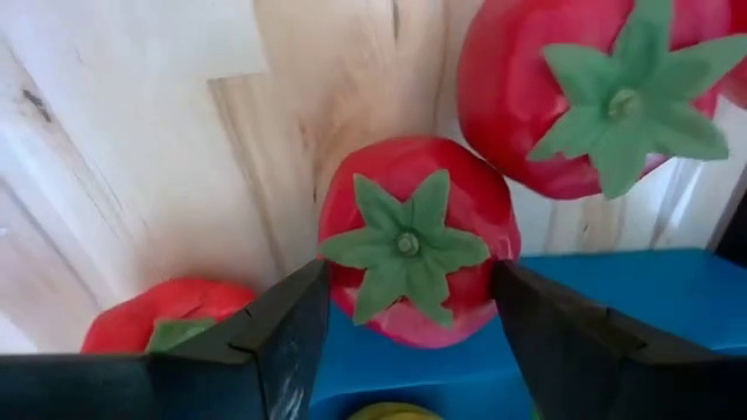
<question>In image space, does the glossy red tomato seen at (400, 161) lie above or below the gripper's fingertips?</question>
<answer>In the image, the glossy red tomato seen at (400, 161) is above the gripper's fingertips.</answer>
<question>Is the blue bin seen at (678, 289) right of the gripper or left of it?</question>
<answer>My answer: right.</answer>
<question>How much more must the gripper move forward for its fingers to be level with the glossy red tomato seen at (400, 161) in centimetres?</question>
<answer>0.9 cm or so.</answer>
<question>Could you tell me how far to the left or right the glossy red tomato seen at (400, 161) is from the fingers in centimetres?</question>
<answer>It's 0.4 cm to the left.</answer>
